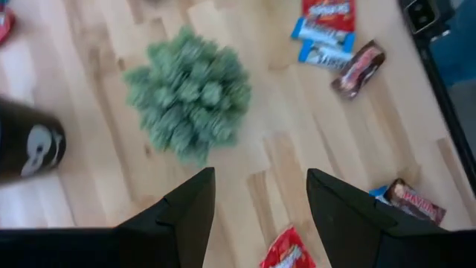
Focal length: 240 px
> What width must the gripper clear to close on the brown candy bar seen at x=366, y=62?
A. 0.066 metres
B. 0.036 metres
B
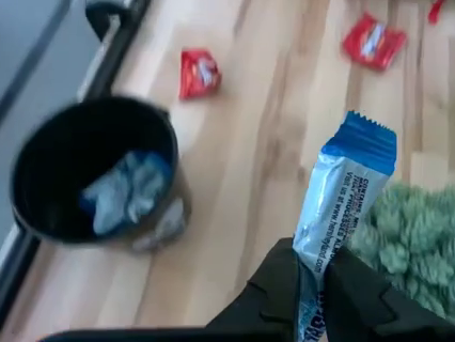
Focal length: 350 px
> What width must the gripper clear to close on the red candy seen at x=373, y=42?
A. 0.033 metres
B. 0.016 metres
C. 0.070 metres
C
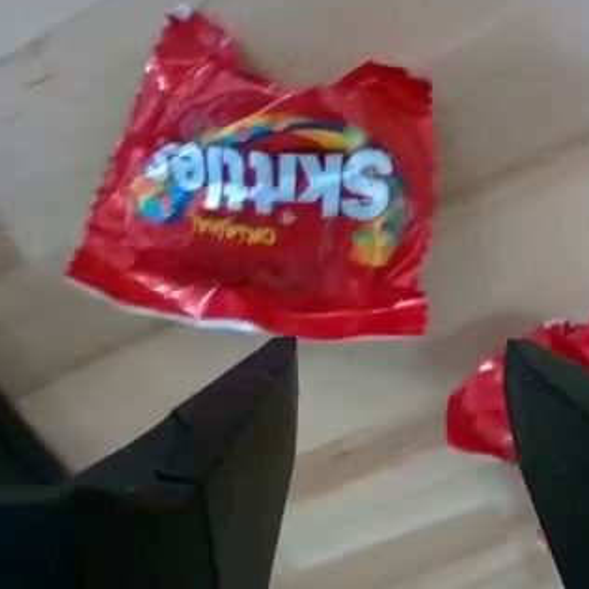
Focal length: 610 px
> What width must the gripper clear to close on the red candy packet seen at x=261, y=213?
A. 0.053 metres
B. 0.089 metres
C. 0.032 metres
A
